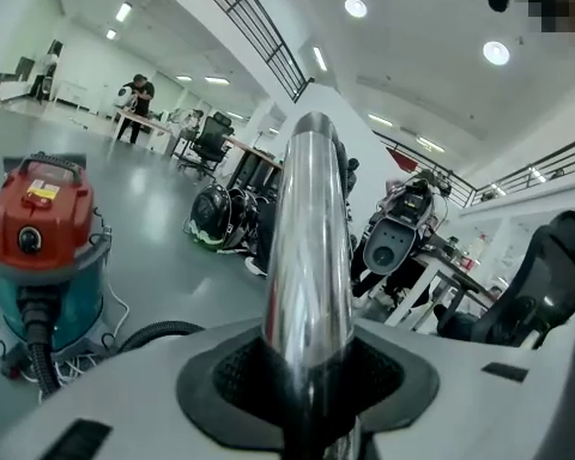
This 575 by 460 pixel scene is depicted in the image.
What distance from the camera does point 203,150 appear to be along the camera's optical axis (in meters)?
2.73

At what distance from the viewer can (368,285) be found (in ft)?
4.81

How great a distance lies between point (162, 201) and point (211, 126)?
7.113 ft

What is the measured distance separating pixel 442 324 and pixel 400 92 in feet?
25.05

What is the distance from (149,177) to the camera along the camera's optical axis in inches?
68.44

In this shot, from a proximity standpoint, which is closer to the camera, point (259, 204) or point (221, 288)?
point (221, 288)

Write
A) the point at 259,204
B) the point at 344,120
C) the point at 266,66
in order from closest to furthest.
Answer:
the point at 259,204
the point at 266,66
the point at 344,120

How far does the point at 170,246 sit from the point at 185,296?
0.40 metres

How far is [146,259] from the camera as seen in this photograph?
79.0cm

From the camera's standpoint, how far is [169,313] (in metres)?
0.62

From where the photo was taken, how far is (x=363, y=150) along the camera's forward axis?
3.99 metres

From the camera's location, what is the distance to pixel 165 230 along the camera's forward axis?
3.622 ft

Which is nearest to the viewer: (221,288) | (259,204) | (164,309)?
(164,309)

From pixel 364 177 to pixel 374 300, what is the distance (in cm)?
297.1

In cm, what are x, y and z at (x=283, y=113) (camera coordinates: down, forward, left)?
(-343.6, 480.1, 16.9)

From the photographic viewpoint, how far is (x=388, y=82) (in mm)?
4737

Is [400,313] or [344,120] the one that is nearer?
[400,313]

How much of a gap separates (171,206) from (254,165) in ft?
2.88

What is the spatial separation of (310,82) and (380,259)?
19.734 ft

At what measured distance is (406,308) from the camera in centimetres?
92.5

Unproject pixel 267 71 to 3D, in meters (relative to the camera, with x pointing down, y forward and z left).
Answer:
(-3.802, 3.529, 0.544)

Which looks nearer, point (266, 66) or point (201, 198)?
point (201, 198)

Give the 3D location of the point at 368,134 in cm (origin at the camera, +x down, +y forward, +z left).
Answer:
(-240.7, 396.8, -199.4)
